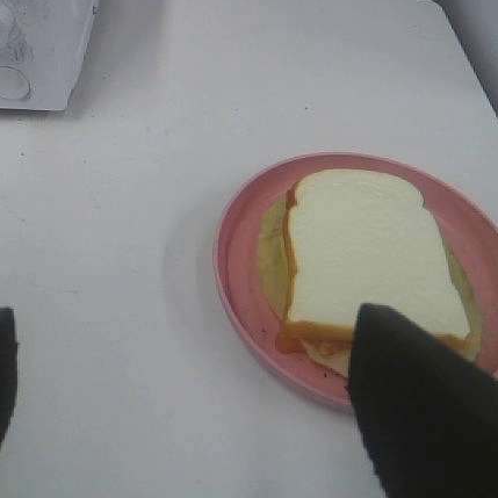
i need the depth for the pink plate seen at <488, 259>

Roughly 413 mm

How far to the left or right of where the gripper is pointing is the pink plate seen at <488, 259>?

Right 220 mm

